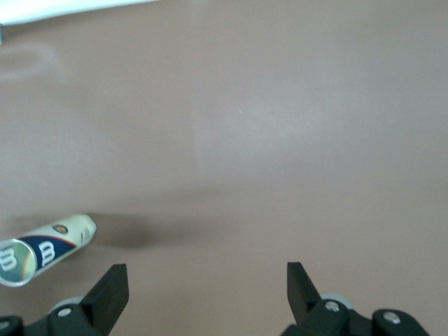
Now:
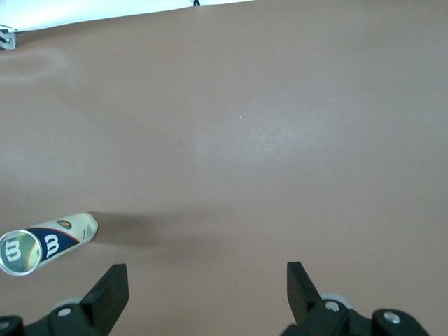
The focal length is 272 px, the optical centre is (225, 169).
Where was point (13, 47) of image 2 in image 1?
[0, 43]
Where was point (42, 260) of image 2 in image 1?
[37, 269]
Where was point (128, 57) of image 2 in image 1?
[121, 51]
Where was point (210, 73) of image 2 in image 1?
[207, 66]
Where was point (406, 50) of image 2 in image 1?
[417, 36]
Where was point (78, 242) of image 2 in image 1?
[75, 246]
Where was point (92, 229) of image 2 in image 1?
[90, 232]
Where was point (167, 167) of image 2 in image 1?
[165, 166]
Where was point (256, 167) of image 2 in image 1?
[257, 165]
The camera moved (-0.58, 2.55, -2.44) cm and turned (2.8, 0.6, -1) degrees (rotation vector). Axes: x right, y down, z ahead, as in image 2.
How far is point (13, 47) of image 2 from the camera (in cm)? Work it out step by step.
Match in image 1: (0, 43)
Lens distortion: small
Corrected for the turn = (0, 43) rotated by (-2.8, -0.6, 1) degrees = (2, 54)
Disparity in x = 2 - 13 = -11 px
Pixels from centre = 2 - 225 = -223 px
Depth = (focal length * move right - pixels from centre * move ahead) / disparity = (272 * (-0.58) - (-223) * (-2.44)) / (-11) = (-157.76 - 544.12) / (-11) = -701.88 / (-11) = 63.8 cm
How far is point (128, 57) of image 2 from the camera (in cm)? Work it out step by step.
Match in image 1: (121, 51)
Lens distortion: small
Corrected for the turn = (121, 51) rotated by (-2.8, -0.6, 1) degrees = (122, 64)
Disparity in y = 64 - 57 = 7 px, too small to triangulate
Depth: about 64.0 cm
